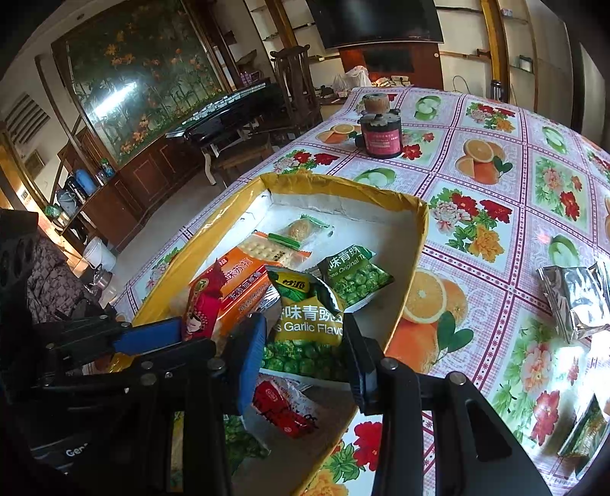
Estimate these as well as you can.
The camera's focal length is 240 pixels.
The extra depth of pixel <321, 143> over pixel <188, 264> is 15.0 cm.
The distance from the garlic pea bag located at <309, 313> to pixel <188, 264> is 15.3 cm.
The distance of pixel <435, 230> from pixel <392, 351> is about 11.9 cm.
The distance between the lens and the garlic pea bag located at <309, 313> is 10.5 cm.
The scene depth at pixel <132, 194> is 206.4 cm.
In this photo, of pixel <435, 230> and pixel <177, 160>, the more distant one is pixel <177, 160>.
